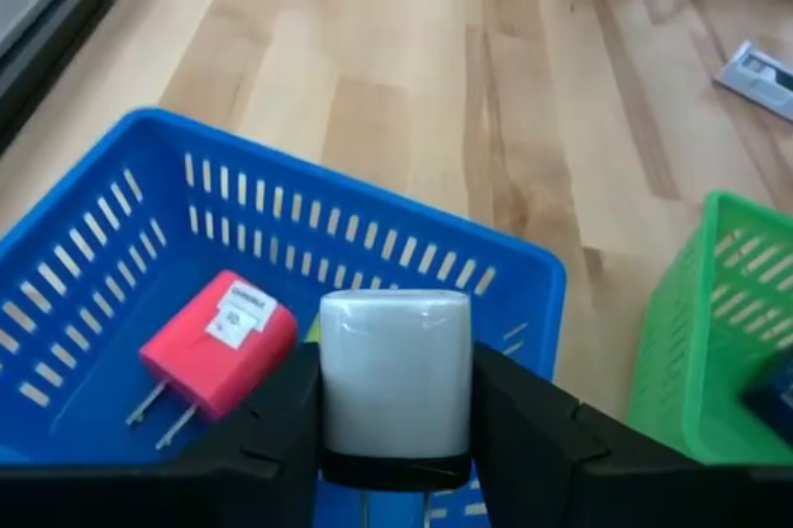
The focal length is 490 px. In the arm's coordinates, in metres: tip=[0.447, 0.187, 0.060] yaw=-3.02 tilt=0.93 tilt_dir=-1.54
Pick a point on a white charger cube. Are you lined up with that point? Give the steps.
White charger cube: pixel (394, 370)
Where the gripper would land if lowered vertically: (397, 360)
Error right in the image: about -0.004 m
Error up in the image: about -0.012 m
Image right, in the arm's axes = (cos(yaw), sin(yaw)) = (cos(-3.02), sin(-3.02)) = (-0.993, -0.121)
Image up, in the arm's axes = (-sin(yaw), cos(yaw)) = (0.121, -0.993)
Move = error right * image right + error up * image up = -0.004 * (-0.993, -0.121) + (-0.012) * (0.121, -0.993) = (0.003, 0.012) m
New position = tip + move = (0.447, 0.187) + (0.003, 0.012) = (0.450, 0.199) m
Length of the move = sqrt(0.003^2 + 0.012^2) = 0.012 m
Lined up (within 0.02 m)? 0.012 < 0.02, so yes
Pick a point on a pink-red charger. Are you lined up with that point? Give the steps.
Pink-red charger: pixel (212, 349)
Where the gripper would land if lowered vertically: (397, 360)
Error right in the image: about -0.047 m
Error up in the image: about 0.017 m
Image right, in the arm's axes = (cos(yaw), sin(yaw)) = (cos(-3.02), sin(-3.02)) = (-0.993, -0.121)
Image up, in the arm's axes = (-sin(yaw), cos(yaw)) = (0.121, -0.993)
Move = error right * image right + error up * image up = -0.047 * (-0.993, -0.121) + 0.017 * (0.121, -0.993) = (0.049, -0.011) m
New position = tip + move = (0.447, 0.187) + (0.049, -0.011) = (0.496, 0.176) m
Length of the move = sqrt(0.049^2 + (-0.011)^2) = 0.050 m
Lined up (within 0.02 m)? 0.050 >= 0.02, so no
